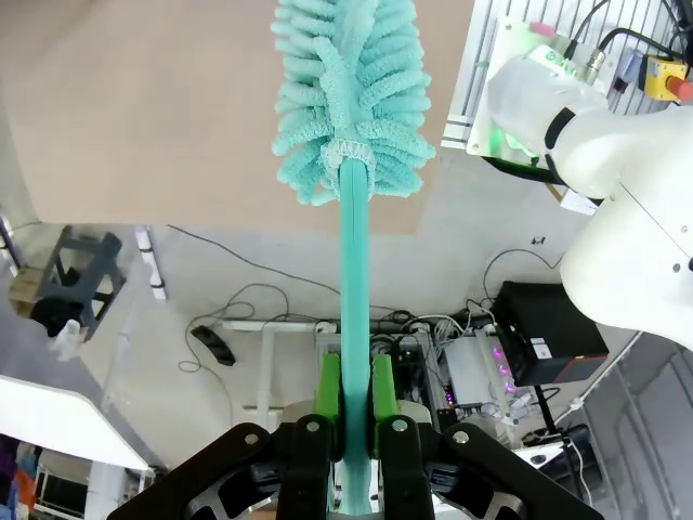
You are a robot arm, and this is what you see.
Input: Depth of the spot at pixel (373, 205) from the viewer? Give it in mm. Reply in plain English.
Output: The estimated depth of the spot at pixel (373, 205) from the camera is 530 mm.
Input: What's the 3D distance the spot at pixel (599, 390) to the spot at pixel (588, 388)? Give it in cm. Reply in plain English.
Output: The 3D distance between the spot at pixel (599, 390) and the spot at pixel (588, 388) comes to 13.9 cm.
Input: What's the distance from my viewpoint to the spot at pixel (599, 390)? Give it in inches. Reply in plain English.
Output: Along the camera's viewing axis, the spot at pixel (599, 390) is 118.4 in out.
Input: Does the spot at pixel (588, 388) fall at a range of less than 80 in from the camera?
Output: No
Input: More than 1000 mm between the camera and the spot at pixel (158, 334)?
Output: Yes
